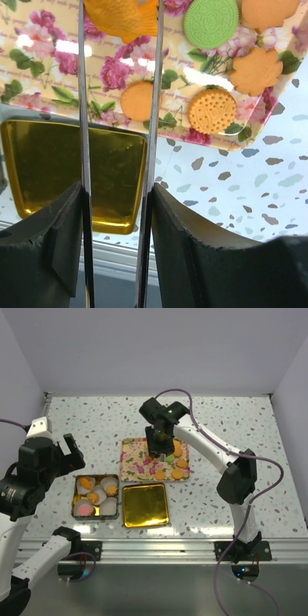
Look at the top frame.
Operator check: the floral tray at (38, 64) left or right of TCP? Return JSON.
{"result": "left"}
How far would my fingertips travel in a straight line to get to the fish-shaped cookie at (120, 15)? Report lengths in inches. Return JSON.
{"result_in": 4.7}
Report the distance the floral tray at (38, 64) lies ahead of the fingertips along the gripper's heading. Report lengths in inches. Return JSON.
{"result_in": 6.0}
